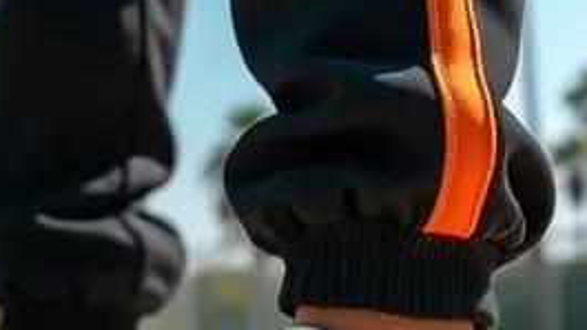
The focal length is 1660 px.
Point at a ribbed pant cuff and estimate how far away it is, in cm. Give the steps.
Position in the image: (390, 273)
Opposite edges: (284, 260), (490, 284)
Size in the image = sqrt((490 - 284)**2 + (284 - 260)**2) = 207 px
Physical size ~ 10.1 cm
Depth = focal length * physical size / size in the image = 1660 * 10.1 / 207 = 81.0 cm
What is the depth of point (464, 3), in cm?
81.5
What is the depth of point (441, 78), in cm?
79.6
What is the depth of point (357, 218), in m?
0.800
